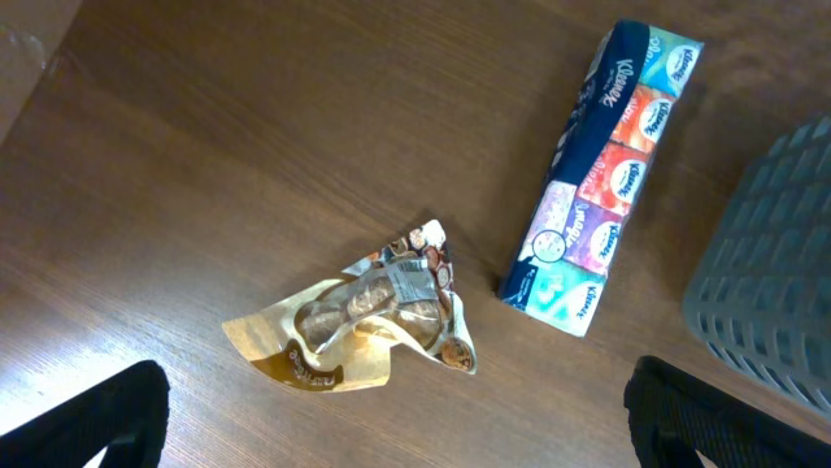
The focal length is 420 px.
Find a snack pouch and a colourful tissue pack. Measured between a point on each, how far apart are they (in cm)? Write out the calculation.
Snack pouch: at (318, 338), depth ≈ 36.2 cm
Colourful tissue pack: at (644, 60), depth ≈ 35.0 cm
Gap across the image ≈ 36.2 cm
Depth gap = 36.2 - 35.0 = 1.2 cm
Straight-line distance = √(gap across the image² + depth gap²) = √(36.2² + 1.2²) = 36.2 cm
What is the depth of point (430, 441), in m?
0.396
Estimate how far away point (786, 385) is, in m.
0.266
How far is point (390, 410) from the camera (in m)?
0.399
